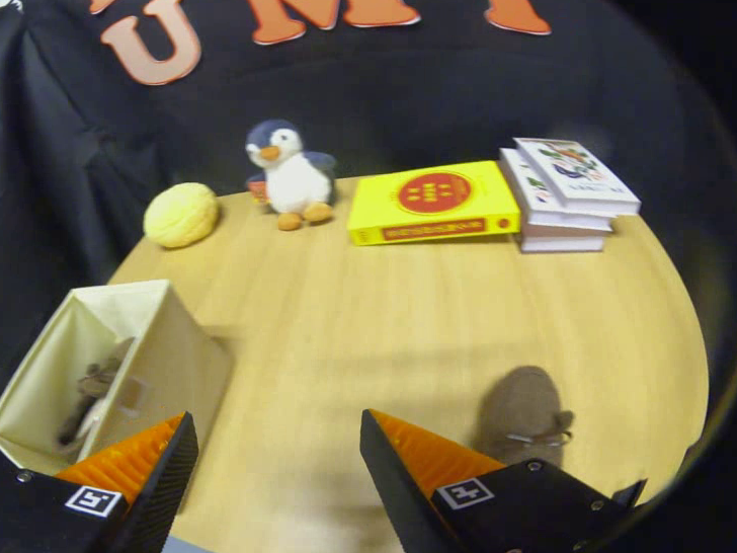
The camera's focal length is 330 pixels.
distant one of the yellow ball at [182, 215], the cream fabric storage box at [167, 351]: the yellow ball
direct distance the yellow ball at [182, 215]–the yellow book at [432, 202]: 0.463 m
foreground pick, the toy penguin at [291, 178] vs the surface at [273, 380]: the surface at [273, 380]
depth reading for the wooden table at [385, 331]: 0.400 m
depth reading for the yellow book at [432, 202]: 0.501 m
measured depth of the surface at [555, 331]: 0.357 m
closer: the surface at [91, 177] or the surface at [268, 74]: the surface at [268, 74]
